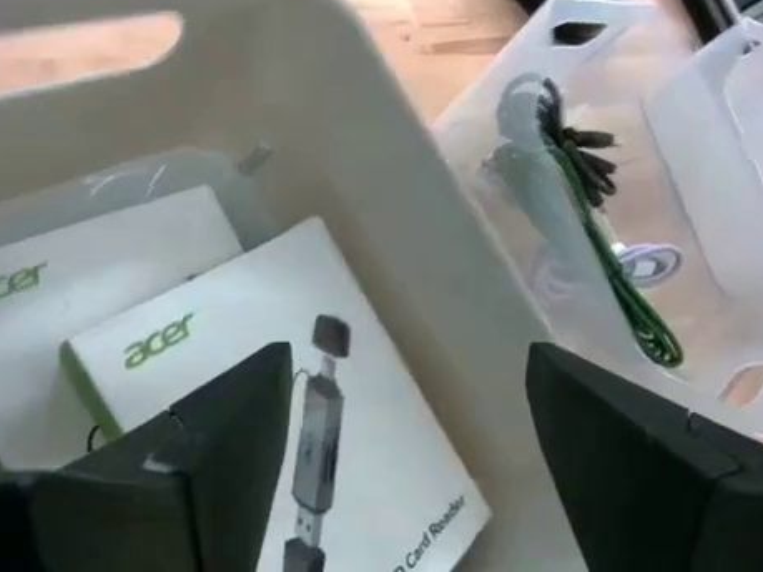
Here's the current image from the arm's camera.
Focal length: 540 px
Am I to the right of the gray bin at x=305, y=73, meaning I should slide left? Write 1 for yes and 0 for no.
1

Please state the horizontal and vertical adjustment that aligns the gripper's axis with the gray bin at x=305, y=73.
left 3.1 centimetres and up 5.8 centimetres

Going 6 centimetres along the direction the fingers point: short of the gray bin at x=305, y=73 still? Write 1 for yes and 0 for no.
1

